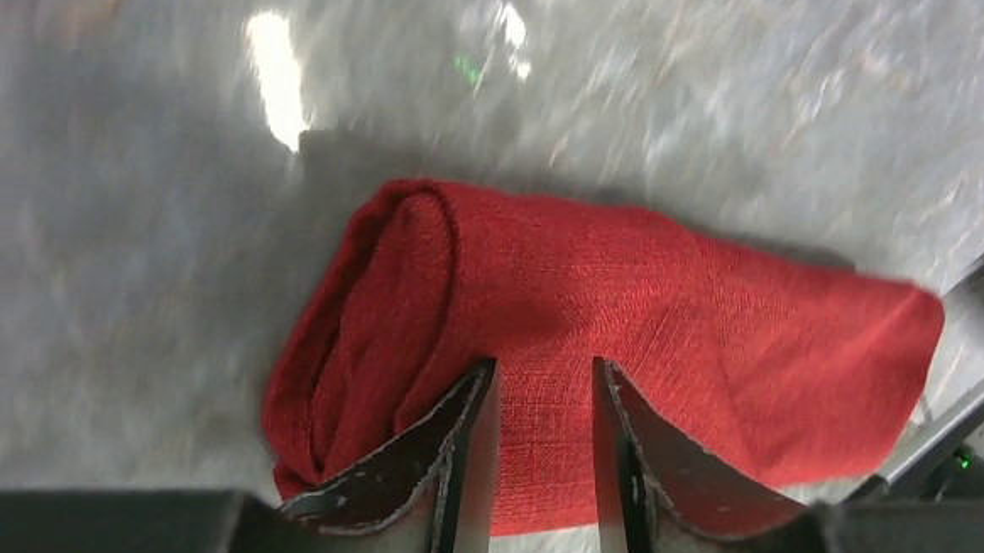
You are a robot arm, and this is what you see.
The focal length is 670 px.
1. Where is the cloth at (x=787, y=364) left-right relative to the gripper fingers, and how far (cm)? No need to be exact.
Right by 8 cm
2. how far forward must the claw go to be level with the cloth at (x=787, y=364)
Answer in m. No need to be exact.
Around 0.04 m
